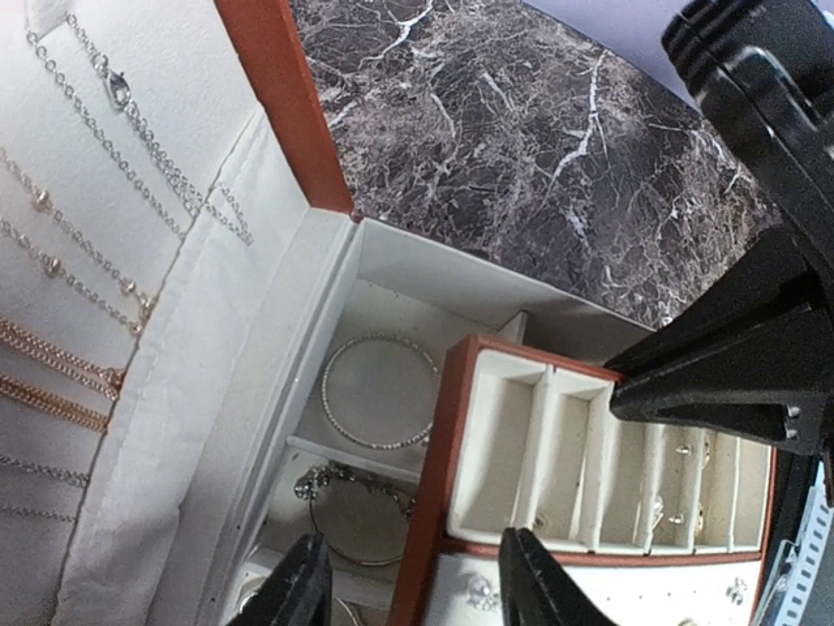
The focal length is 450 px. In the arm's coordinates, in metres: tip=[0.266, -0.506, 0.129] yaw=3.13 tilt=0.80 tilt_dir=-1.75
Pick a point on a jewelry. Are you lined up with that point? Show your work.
Jewelry: pixel (392, 338)
Going straight down, the gripper lands at: (401, 539)
Gap right in the image ≈ 0.009 m, ignoring height (the point only appears left of the landing spot because of the viewpoint)
Gap up in the image ≈ 0.085 m
Image right, in the arm's axes = (cos(yaw), sin(yaw)) = (cos(3.13), sin(3.13)) = (-1.000, 0.012)
Image up, in the arm's axes = (-sin(yaw), cos(yaw)) = (-0.012, -1.000)
Move = gap right × image right + gap up × image up = 0.009 × (-1.000, 0.012) + 0.085 × (-0.012, -1.000) = (-0.010, -0.085) m
New position = tip + move = (0.266, -0.506) + (-0.010, -0.085) = (0.256, -0.591) m
Distance to move = √((-0.010)² + (-0.085)²) = 0.086 m
Lined up (within 0.02 m)? 0.086 ≥ 0.02, so no
